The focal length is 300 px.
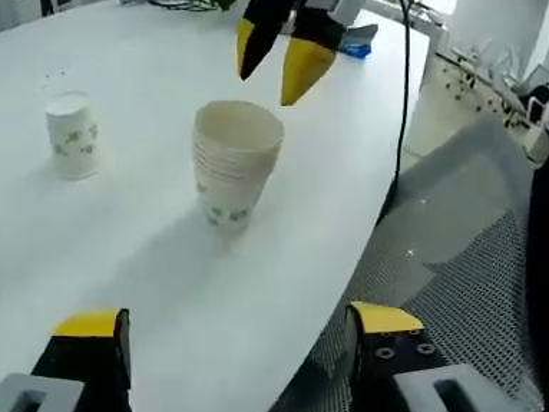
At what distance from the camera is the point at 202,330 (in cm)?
22.8

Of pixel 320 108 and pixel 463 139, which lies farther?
pixel 320 108

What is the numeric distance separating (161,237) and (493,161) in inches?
14.76

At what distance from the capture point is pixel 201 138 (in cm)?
21.6

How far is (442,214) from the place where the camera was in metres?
0.318

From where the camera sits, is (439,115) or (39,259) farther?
(439,115)

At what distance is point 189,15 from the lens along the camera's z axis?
798 millimetres

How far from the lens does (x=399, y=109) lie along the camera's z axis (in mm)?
585

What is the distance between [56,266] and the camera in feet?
0.732

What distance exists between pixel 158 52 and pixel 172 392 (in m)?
0.627

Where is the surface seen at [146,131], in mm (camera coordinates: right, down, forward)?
(-172, -99, 375)

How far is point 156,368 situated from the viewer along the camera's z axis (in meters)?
0.198

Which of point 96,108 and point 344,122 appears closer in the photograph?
point 96,108

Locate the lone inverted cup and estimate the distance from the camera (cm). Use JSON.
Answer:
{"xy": [70, 134], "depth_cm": 25.6}

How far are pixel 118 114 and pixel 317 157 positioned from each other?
0.297 meters

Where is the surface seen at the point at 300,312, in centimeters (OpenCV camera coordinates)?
(2.5, 9.5, 25.9)

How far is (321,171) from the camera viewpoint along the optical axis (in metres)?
0.394

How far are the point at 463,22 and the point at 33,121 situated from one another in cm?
550.0
